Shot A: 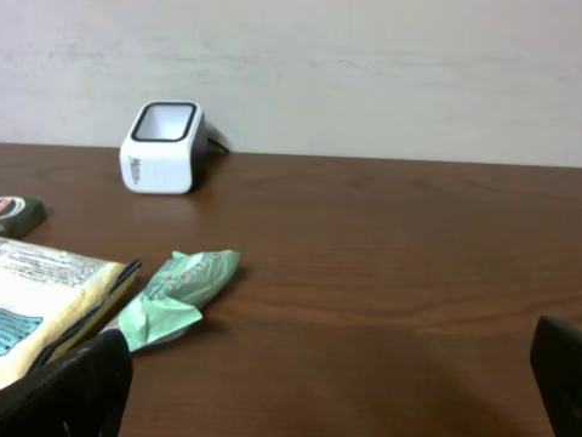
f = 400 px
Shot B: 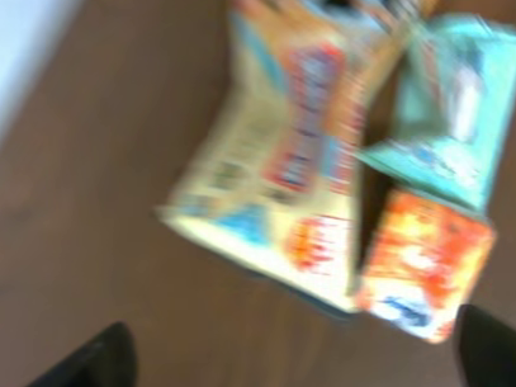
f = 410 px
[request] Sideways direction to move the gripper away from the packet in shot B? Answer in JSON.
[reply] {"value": "left"}
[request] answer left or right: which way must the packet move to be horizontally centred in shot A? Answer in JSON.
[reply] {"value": "right"}
